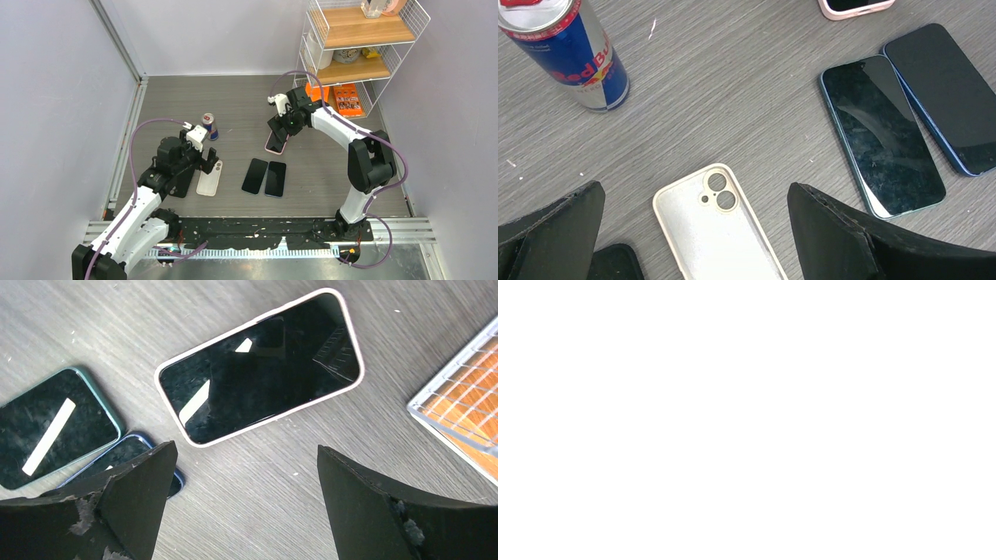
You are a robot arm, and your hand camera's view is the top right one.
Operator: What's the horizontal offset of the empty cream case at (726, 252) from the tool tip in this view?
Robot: right by 2.0cm
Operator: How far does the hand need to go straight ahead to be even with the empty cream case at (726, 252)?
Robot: 2.5cm
